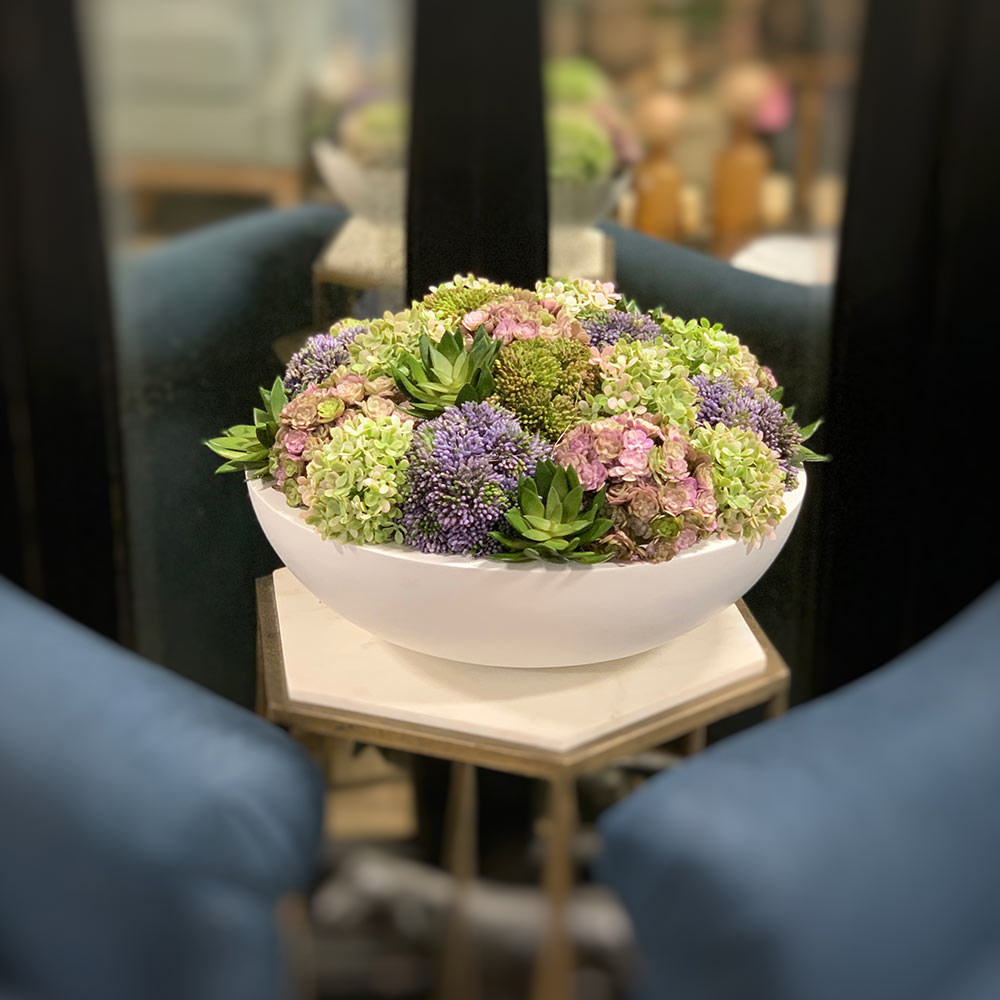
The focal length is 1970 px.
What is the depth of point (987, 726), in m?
1.27
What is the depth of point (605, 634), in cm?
131.5
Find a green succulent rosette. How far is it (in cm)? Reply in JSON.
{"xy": [553, 519], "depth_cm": 128.2}
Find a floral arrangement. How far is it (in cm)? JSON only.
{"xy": [526, 430], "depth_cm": 134.1}
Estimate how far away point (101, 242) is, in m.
1.70
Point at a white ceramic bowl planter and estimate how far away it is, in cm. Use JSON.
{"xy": [515, 592], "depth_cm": 127.2}
